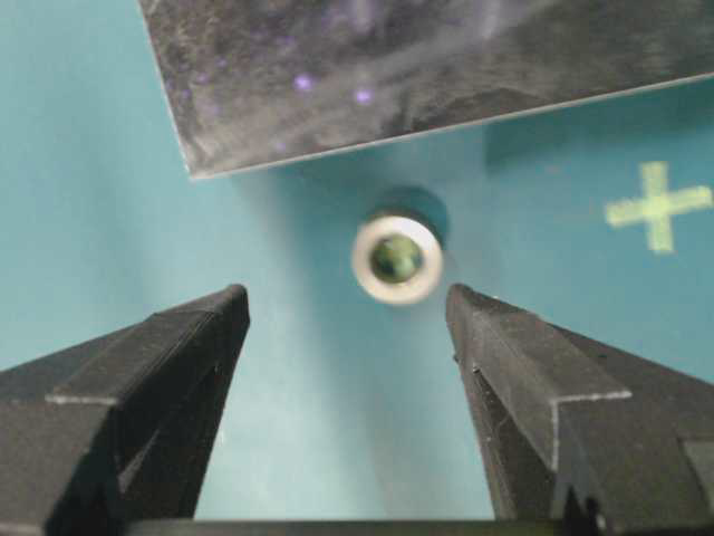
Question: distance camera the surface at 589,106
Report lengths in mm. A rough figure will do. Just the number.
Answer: 193

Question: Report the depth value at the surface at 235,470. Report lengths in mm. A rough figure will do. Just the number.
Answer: 245

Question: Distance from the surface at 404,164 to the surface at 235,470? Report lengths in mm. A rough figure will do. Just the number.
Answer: 118

